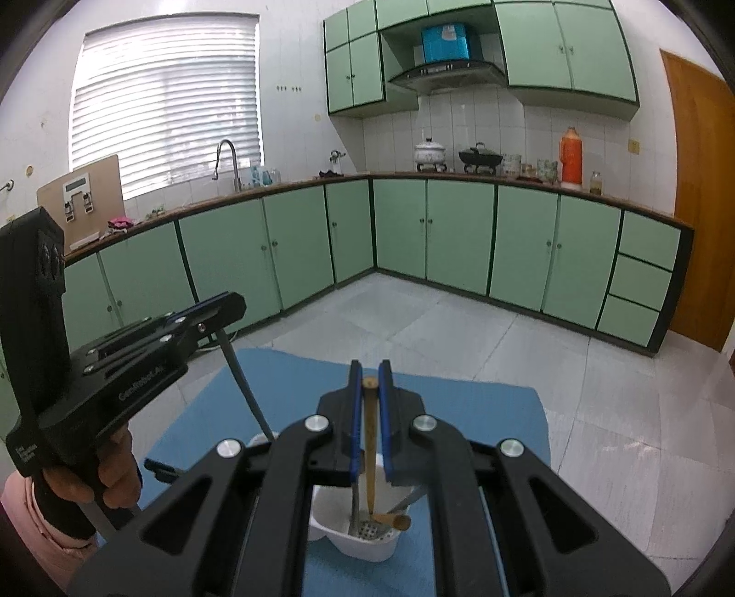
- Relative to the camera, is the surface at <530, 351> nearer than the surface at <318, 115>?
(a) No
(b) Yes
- b
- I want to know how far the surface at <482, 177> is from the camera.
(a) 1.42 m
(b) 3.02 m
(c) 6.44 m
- a
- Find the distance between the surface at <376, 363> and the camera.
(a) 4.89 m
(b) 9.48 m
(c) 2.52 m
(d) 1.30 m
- d
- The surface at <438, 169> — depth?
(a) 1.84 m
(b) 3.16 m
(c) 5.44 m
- a
